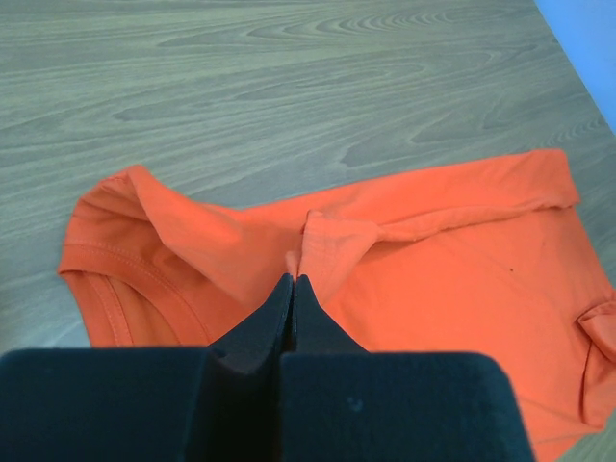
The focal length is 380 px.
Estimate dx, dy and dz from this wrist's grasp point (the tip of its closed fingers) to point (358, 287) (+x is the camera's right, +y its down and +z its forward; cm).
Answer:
(5.2, 3.3, 21.7)

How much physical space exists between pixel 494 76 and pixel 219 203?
482mm

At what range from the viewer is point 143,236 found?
0.30 m

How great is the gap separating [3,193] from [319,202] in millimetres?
257

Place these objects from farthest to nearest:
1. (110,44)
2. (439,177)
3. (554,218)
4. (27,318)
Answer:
(554,218) > (439,177) > (110,44) > (27,318)

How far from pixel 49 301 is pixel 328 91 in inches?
13.36

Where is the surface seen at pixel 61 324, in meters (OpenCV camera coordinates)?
(-0.178, 0.063, 0.266)

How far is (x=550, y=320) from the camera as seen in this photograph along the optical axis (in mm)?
451

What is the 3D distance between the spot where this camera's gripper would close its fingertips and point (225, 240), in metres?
0.15

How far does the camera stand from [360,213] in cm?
38.5

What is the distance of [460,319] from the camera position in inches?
15.85

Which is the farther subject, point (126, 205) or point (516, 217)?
point (516, 217)

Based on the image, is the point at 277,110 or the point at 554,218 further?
the point at 554,218

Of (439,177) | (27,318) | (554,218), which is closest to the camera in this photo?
(27,318)

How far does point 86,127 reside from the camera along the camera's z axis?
31.5cm

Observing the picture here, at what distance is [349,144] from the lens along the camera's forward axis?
1.374 feet

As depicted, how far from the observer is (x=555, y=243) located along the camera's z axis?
49.6cm

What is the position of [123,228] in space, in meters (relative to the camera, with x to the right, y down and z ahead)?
(-0.147, -0.006, 0.294)

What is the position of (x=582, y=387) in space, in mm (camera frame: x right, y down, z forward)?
(319, 177, 437)

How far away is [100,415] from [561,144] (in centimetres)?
70.9

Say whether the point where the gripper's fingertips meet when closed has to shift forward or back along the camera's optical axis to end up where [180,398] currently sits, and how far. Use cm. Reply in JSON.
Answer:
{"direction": "back", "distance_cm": 11.7}

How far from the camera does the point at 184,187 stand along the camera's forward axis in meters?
0.33

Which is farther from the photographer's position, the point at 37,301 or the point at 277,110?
the point at 277,110

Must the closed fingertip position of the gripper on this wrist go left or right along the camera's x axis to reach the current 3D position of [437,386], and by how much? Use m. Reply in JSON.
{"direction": "right", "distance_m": 0.016}

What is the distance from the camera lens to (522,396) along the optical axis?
15.76 inches

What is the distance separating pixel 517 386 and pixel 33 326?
1.483 ft

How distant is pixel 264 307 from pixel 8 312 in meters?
0.25
